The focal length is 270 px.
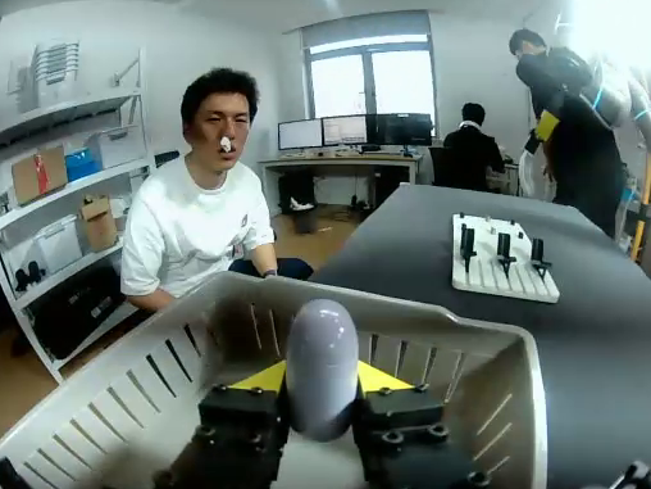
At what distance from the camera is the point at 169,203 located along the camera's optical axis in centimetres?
49.6

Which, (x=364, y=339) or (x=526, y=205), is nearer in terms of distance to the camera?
(x=364, y=339)

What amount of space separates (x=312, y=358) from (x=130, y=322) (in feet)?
6.21

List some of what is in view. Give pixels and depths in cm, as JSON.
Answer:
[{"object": "white earbud case", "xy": [321, 357], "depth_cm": 7.7}]

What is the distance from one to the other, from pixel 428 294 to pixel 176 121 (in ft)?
8.11

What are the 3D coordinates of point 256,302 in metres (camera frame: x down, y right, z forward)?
(0.046, -0.055, 0.207)

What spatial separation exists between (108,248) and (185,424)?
1517mm

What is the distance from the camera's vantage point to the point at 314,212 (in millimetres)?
2612

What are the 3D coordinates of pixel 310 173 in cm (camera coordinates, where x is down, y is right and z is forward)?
(-87.8, -18.0, 328.0)

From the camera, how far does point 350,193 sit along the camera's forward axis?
3320 millimetres

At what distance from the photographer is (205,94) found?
42.7 cm

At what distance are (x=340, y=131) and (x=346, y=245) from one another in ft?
8.79

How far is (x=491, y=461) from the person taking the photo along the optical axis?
90 millimetres

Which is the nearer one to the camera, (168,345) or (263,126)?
(168,345)

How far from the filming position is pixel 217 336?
0.705 ft

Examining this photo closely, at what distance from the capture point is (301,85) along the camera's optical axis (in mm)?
3071

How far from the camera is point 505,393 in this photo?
113mm
